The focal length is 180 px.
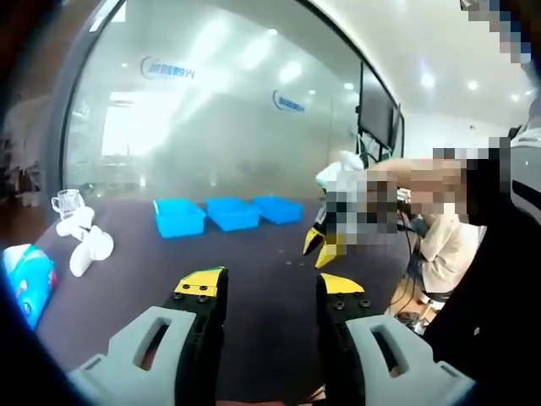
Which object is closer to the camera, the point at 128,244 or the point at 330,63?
the point at 128,244

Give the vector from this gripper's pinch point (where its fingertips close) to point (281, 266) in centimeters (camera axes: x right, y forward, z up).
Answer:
(1.5, 20.0, -8.2)

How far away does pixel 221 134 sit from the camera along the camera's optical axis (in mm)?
699

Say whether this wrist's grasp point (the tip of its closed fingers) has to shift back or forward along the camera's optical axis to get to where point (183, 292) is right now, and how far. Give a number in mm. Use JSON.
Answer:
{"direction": "back", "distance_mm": 53}

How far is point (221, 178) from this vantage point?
747mm

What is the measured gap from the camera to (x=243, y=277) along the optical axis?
0.27 meters

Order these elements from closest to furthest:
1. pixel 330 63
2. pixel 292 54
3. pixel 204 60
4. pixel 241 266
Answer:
1. pixel 241 266
2. pixel 204 60
3. pixel 292 54
4. pixel 330 63

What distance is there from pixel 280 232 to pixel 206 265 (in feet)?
0.85

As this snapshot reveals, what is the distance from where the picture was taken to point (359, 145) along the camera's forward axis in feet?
2.77

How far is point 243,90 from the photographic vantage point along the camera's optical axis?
698 mm

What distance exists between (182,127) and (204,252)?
19.84 inches

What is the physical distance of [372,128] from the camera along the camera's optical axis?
2.571ft

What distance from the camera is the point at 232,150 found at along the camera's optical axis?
74.8 cm

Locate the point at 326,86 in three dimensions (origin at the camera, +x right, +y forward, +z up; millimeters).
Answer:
(358, 1039, 769)

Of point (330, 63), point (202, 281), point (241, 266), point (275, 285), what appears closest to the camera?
point (202, 281)

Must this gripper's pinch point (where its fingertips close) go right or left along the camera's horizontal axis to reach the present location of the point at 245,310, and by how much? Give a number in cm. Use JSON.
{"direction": "left", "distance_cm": 3.6}

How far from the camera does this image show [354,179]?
25.3cm

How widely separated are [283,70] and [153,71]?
66.5cm

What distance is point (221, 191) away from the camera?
2.498ft

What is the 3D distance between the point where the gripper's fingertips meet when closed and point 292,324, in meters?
0.13

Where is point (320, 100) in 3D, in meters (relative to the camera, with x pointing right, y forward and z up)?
(0.300, 1.031, 0.639)

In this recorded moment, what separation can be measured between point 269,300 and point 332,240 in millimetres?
148

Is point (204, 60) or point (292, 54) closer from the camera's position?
point (204, 60)

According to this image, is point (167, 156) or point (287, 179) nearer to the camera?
point (167, 156)

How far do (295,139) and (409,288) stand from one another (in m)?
1.56

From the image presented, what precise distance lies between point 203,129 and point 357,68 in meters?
1.58

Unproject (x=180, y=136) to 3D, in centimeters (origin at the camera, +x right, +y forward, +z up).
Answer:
(-36.4, 59.1, 23.3)
